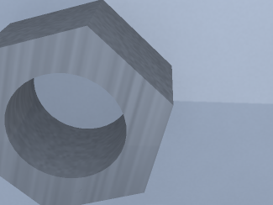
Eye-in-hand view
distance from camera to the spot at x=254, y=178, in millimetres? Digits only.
111
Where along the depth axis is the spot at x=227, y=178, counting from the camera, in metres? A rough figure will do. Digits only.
0.11
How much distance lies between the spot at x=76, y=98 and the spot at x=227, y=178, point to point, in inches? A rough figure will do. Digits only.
2
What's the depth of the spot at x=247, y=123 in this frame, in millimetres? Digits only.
103
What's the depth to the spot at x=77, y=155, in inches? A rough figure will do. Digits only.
4
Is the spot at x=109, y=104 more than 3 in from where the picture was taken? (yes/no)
yes
